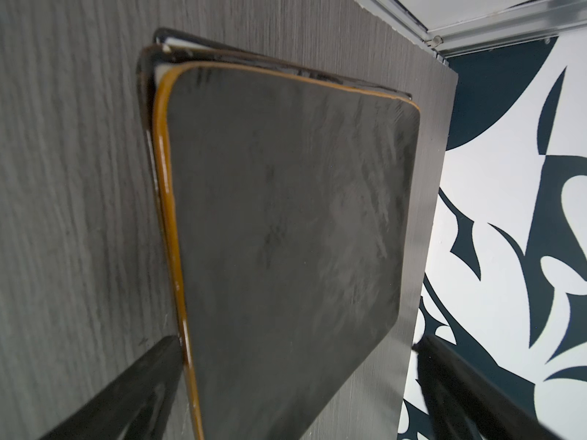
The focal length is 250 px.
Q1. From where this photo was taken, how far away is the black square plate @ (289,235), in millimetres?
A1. Around 129 mm.

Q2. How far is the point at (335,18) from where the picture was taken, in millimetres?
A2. Somewhere near 168 mm.

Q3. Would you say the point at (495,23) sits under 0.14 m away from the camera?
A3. No

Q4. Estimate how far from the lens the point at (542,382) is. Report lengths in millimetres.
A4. 389 mm or so.

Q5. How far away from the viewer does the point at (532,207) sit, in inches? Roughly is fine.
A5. I'd estimate 14 in.

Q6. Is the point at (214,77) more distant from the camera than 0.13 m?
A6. No

